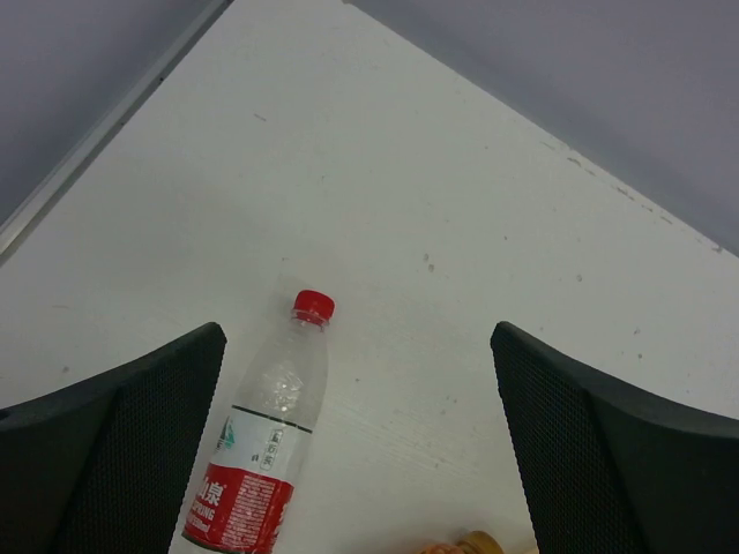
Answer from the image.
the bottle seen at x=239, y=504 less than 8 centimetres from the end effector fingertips no
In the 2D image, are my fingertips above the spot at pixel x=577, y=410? yes
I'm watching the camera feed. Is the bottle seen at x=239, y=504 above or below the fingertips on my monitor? below
